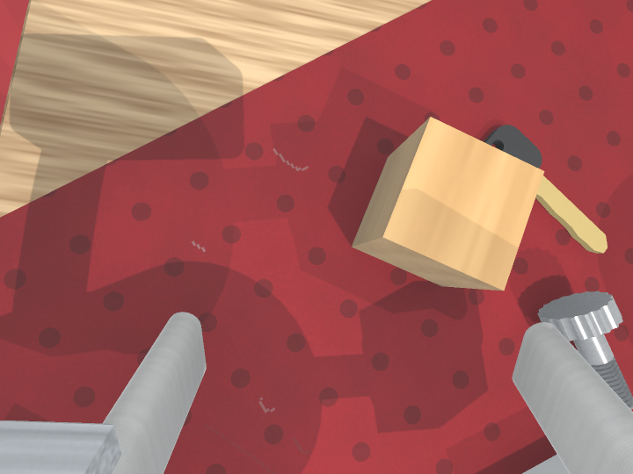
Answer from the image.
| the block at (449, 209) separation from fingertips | 0.04 m |
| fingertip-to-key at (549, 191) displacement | 0.06 m right, 0.03 m up and 0.04 m forward |
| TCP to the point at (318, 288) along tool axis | 0.02 m |
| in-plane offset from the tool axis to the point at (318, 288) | 0.01 m left and 0.01 m up |
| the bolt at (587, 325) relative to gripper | 0.06 m right, 0.00 m up and 0.01 m forward |
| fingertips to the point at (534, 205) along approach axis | 0.04 m |
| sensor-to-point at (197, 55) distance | 0.11 m |
